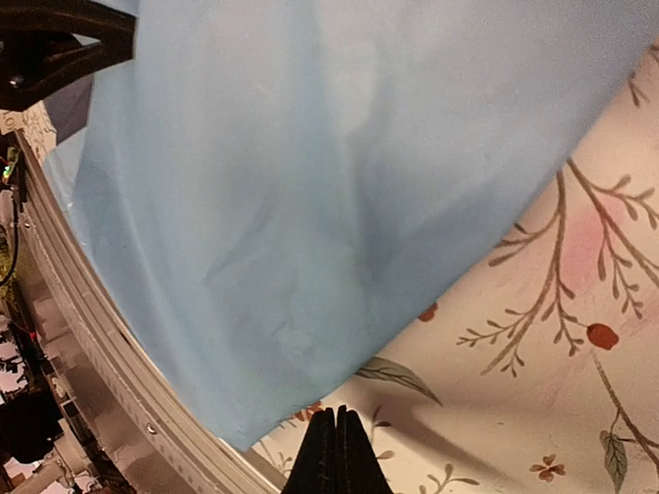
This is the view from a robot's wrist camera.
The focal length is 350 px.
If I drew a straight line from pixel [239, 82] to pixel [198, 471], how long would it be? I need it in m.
0.240 metres or so.
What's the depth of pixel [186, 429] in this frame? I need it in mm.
181 millimetres or so.
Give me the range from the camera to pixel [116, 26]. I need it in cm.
Roughly 8.9 centimetres.
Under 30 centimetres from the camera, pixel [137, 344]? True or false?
True.
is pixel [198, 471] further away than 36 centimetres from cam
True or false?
False.
